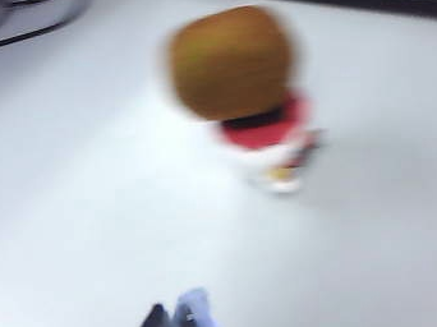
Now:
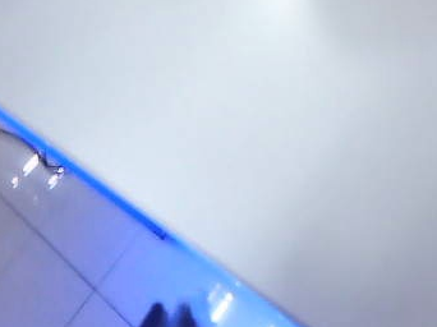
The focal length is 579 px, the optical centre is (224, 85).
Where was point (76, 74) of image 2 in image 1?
out of view
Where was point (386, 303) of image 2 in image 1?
out of view
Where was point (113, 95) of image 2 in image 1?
out of view
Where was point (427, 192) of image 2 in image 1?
out of view
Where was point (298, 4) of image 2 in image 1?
[224, 293]
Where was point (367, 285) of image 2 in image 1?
out of view
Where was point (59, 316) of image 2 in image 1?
out of view
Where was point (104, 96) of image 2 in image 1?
out of view
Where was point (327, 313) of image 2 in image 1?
out of view
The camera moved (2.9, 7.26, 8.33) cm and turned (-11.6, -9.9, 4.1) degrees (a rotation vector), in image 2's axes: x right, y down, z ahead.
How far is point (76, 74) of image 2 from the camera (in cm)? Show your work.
Same point in image 1: out of view, so can't triangulate
Depth by eye ~ 24.5 cm
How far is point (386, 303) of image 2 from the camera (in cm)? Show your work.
Same point in image 1: out of view, so can't triangulate
Depth by eye ~ 14.9 cm
